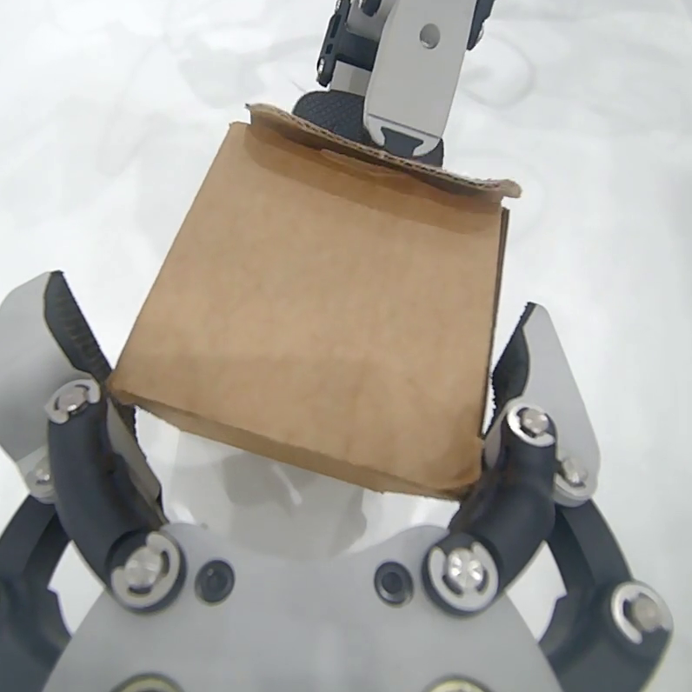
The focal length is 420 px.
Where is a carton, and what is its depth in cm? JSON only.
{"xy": [336, 275], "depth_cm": 10.2}
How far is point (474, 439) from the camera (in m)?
0.089
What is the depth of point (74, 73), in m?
0.224
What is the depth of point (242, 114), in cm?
22.4
